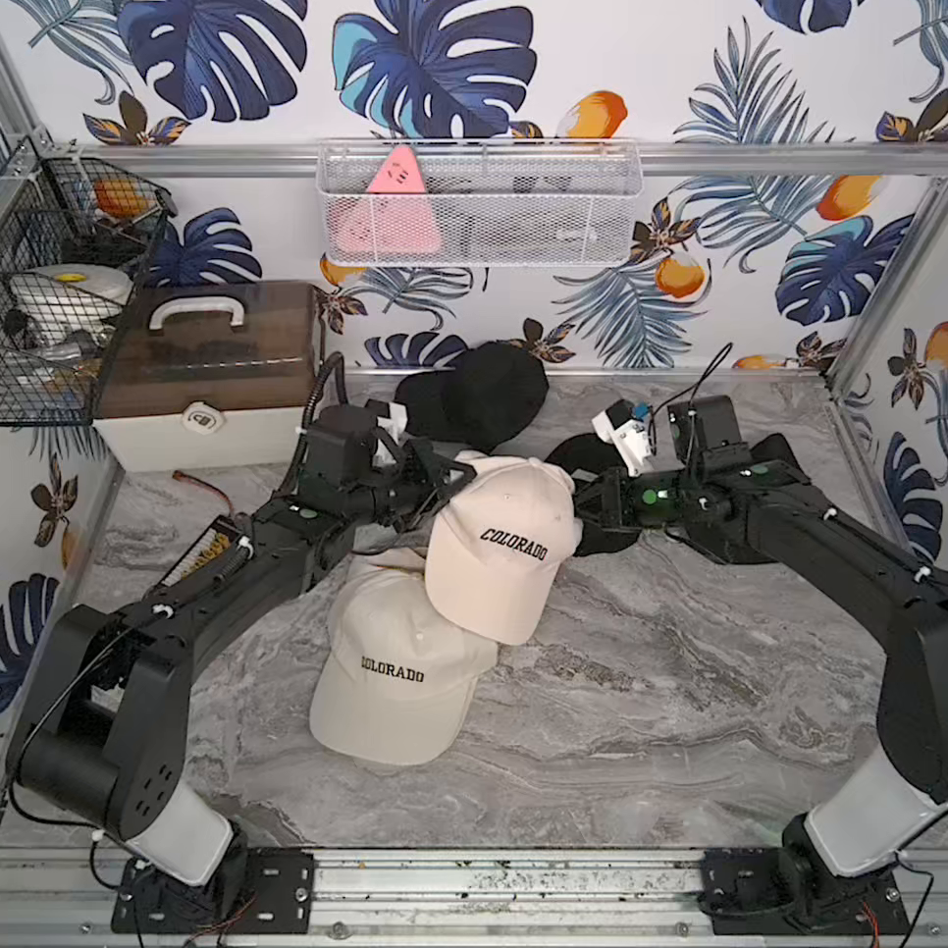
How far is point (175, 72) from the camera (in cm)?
88.1
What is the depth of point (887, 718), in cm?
50.8
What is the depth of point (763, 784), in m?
0.833
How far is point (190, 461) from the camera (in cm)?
109.2
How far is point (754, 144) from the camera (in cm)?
95.2
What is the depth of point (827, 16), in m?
0.829
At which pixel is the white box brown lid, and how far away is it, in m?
(193, 365), 1.126 m
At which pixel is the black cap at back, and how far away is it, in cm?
(478, 399), 112.6 cm
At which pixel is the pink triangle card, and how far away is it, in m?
(394, 217), 0.905 m
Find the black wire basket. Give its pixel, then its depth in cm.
(26, 325), 85.4 cm
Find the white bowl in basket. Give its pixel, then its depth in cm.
(80, 306), 81.8 cm
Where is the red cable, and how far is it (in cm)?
(178, 475), 110.5 cm
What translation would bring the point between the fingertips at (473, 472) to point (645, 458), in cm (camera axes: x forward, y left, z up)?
-3.3, -19.1, 1.6
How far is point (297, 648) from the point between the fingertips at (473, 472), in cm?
32.8
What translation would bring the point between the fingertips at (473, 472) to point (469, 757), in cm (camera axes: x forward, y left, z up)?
0.0, 0.5, -33.2
